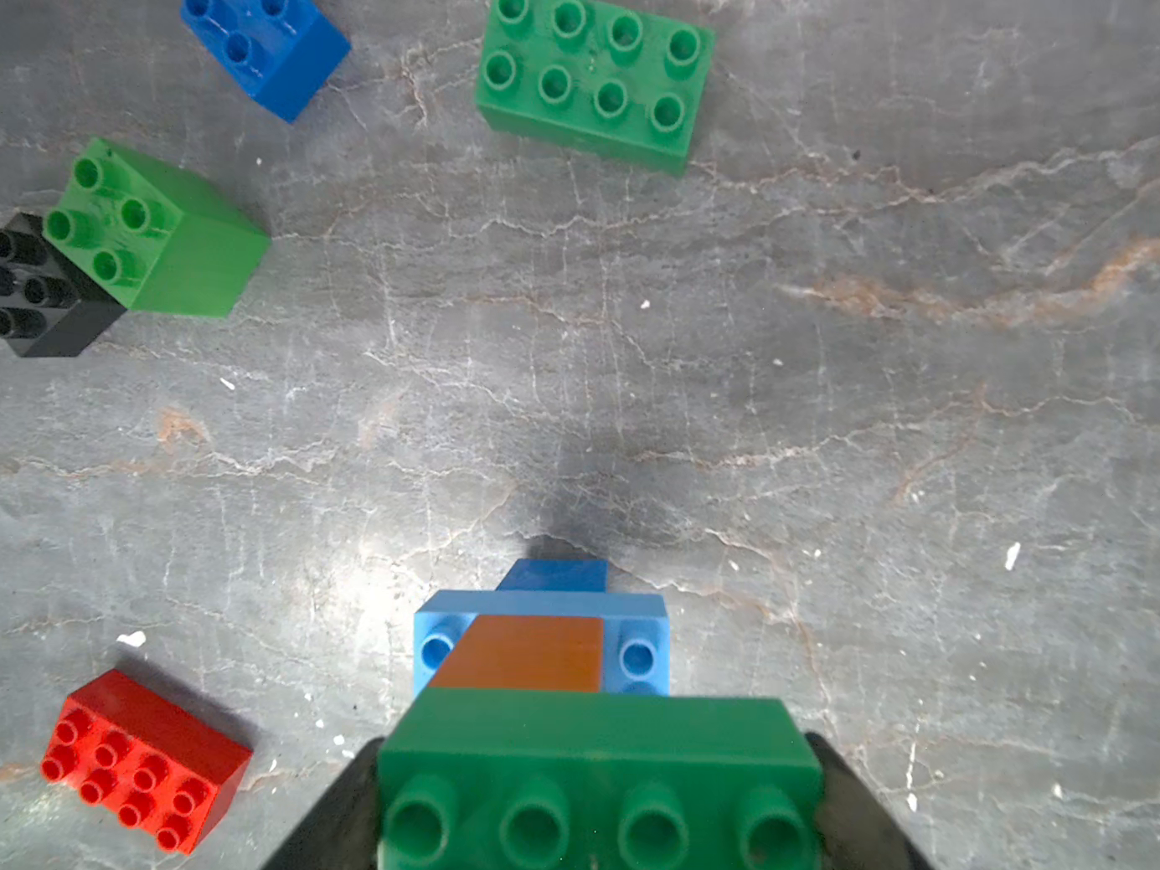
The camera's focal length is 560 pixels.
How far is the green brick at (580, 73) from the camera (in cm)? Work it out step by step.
Real size ≈ 6.2 cm
Opposite edges: (482, 50), (699, 102)
Apparent size = √((699 − 482)² + (102 − 50)²) = 223 px
Depth = focal length × real size ÷ apparent size = 560 × 6.2 ÷ 223 = 15.6 cm
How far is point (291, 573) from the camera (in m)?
0.21
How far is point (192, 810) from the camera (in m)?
0.20
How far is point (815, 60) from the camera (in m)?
0.17
